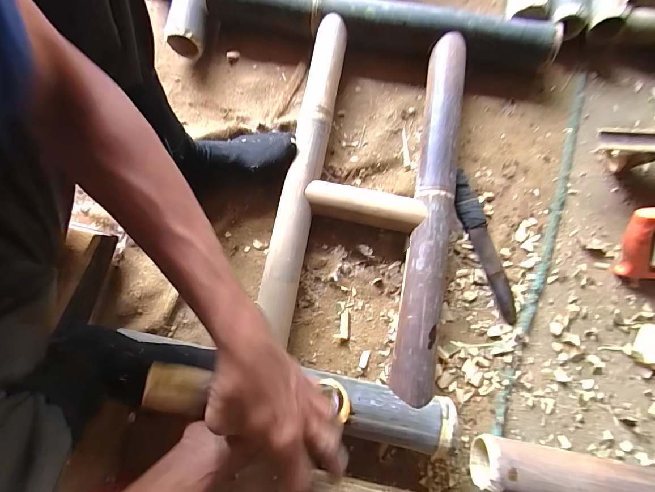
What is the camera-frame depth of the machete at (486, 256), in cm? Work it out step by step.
Edge pixels: (455, 182), (516, 319)
Actual span across the view ≈ 24.4 cm
Apparent span = √((516 - 455)² + (319 - 182)²) = 150 px
Focal length ≈ 330 px
Depth = focal length × actual span / apparent span = 330 × 24.4 / 150 = 53.7 cm
